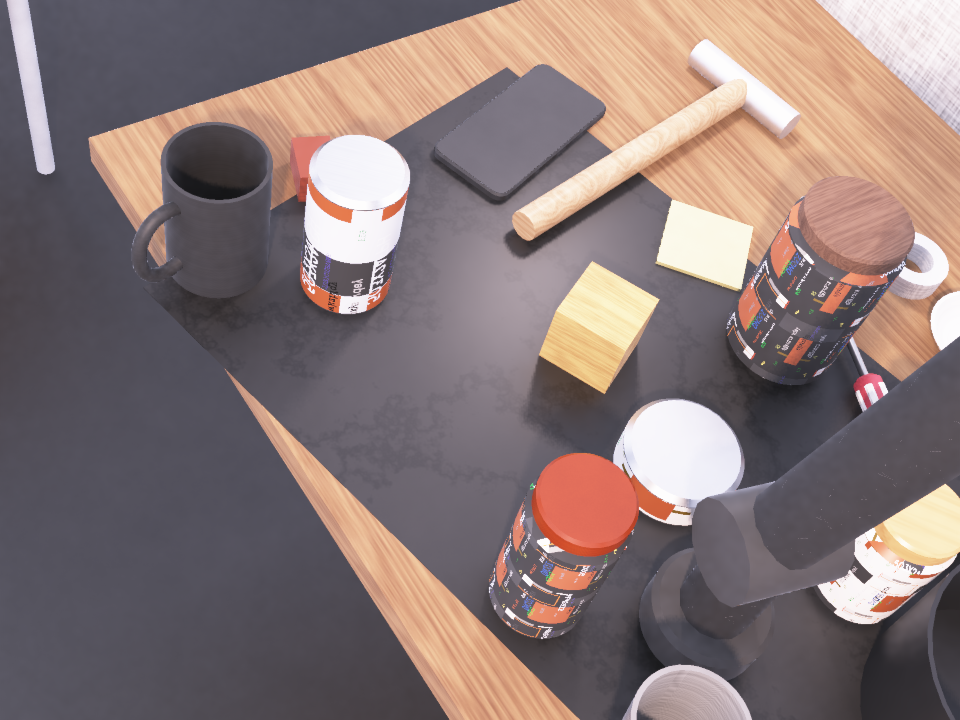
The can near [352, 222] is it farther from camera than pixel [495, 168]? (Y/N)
N
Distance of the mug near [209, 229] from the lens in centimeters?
78.9 cm
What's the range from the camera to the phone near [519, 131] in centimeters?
98.8 cm
